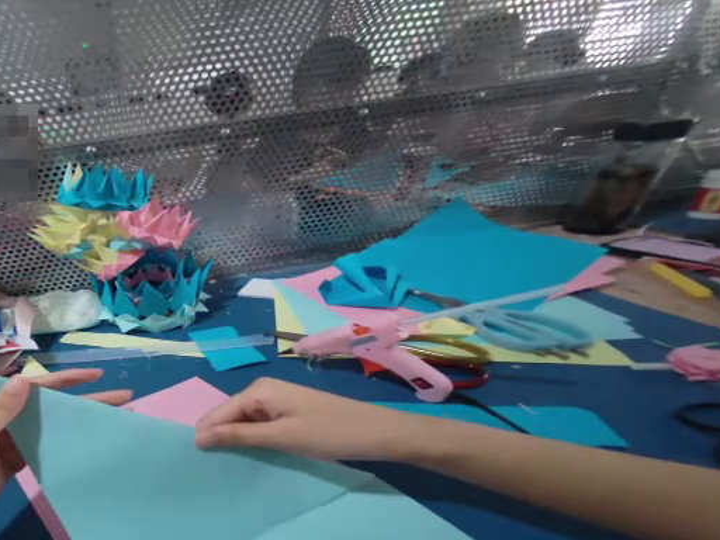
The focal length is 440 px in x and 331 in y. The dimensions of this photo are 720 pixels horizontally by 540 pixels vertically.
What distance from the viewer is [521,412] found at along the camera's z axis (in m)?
0.44

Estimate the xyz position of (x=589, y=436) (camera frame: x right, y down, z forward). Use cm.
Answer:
(15.6, 16.7, 42.6)

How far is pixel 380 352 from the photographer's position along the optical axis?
427mm

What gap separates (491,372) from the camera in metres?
0.49

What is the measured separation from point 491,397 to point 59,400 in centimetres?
36.5

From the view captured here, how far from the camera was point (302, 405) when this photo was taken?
0.28 metres

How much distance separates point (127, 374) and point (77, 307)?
159 mm

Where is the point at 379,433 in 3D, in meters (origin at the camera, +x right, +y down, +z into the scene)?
(0.015, 0.122, 0.272)

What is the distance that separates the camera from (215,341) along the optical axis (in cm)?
48.8

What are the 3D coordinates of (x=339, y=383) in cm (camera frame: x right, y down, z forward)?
(-1.1, 14.2, 45.1)

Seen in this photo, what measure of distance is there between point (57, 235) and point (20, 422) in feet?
1.07

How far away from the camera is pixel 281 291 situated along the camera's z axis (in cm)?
62.2

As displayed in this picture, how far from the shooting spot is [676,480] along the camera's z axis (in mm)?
275

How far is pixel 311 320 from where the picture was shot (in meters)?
0.56

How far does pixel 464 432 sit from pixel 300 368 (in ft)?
0.69

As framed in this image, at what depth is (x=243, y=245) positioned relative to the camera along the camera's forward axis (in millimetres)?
765
